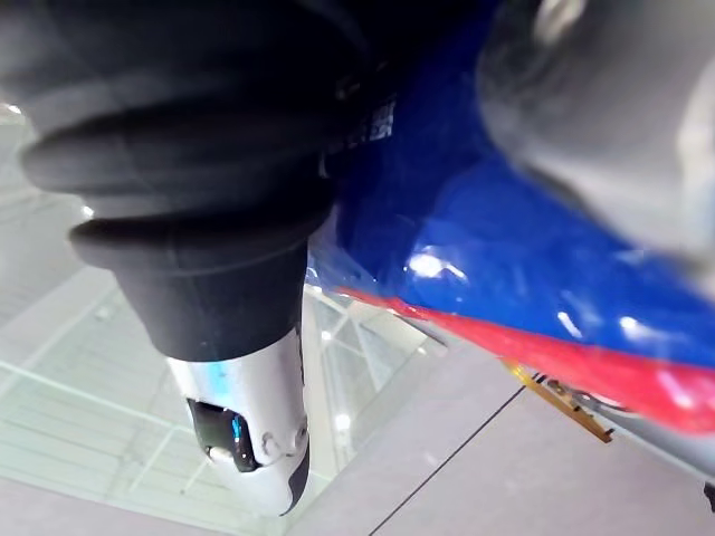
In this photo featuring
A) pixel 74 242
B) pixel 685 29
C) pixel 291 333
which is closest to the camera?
pixel 685 29

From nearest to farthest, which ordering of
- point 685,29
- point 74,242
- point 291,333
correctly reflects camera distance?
point 685,29
point 74,242
point 291,333

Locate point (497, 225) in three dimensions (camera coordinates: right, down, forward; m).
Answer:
(0.028, -0.011, 0.064)

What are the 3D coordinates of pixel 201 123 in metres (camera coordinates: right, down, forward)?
(-0.019, -0.020, 0.043)

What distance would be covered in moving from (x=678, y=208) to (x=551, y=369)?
3.7 centimetres

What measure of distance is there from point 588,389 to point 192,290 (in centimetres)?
7.6

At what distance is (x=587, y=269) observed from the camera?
0.052 meters

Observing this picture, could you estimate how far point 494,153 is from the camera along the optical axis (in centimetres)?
6.5

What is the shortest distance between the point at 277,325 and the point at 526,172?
0.057 metres

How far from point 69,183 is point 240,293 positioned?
0.030 metres

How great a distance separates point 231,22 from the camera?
1.54 inches

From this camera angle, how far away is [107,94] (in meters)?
0.041

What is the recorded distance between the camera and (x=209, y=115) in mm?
43

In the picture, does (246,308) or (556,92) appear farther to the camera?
(246,308)

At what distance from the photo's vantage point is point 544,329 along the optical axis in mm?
62

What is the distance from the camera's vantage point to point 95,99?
0.041 meters

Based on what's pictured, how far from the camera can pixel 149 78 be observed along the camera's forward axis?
0.040 meters

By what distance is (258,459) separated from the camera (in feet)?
0.261

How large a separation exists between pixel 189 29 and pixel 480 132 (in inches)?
2.02

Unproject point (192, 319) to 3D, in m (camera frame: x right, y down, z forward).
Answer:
(-0.029, 0.007, 0.062)

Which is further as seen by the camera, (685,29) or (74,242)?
(74,242)

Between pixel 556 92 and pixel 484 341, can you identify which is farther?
pixel 484 341
